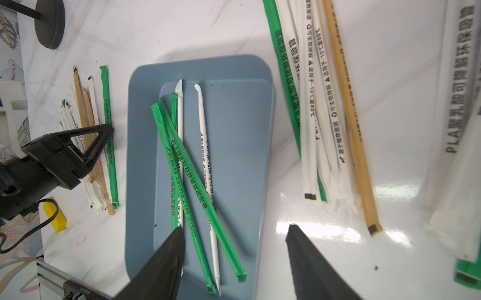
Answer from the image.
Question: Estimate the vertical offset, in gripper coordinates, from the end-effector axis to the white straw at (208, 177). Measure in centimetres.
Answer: Down by 3.5 centimetres

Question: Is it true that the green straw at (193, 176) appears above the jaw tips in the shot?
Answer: Yes

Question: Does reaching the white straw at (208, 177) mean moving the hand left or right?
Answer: Left

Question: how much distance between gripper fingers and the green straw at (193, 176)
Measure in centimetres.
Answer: 12.5 centimetres

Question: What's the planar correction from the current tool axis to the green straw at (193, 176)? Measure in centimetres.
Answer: Left by 5.5 centimetres, down by 3.5 centimetres

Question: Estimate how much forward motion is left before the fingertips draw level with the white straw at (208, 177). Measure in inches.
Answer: 4.1 inches

